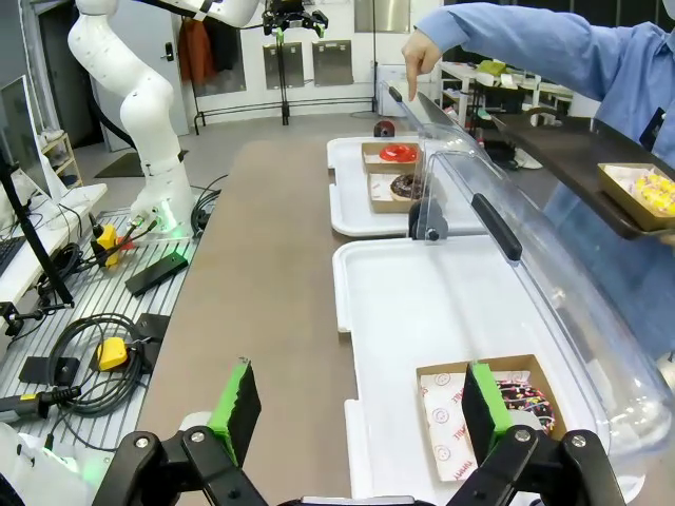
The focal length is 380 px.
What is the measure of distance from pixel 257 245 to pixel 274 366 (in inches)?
10.35

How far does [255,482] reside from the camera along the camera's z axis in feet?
1.087

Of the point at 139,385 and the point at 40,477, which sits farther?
the point at 139,385

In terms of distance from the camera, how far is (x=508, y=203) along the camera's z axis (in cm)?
35.1

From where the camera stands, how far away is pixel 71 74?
3.806 meters

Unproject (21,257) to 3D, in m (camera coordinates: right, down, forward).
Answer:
(-0.879, -0.011, 0.800)

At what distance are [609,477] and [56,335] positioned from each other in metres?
0.917

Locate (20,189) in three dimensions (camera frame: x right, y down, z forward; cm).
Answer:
(-104.9, -24.0, 93.2)

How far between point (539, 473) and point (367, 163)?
2.594ft

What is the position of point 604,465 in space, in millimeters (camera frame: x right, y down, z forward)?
(66, 51, 69)

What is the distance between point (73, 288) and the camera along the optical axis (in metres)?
0.796

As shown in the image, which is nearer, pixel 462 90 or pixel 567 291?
pixel 567 291

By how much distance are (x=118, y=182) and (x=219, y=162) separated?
990 millimetres

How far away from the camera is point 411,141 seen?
3.116ft

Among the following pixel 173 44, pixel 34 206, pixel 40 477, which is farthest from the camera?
pixel 173 44

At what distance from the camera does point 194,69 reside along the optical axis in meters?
3.540

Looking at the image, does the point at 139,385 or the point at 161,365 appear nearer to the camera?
the point at 161,365

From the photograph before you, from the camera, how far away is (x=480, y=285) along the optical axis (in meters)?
0.533

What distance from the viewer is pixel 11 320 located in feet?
2.067

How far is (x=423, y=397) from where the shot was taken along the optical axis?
38.8 cm

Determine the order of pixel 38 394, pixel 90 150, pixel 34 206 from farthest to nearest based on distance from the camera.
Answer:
pixel 90 150 > pixel 34 206 > pixel 38 394

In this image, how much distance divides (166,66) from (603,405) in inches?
170.15

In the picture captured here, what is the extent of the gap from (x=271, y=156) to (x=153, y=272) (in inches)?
16.66
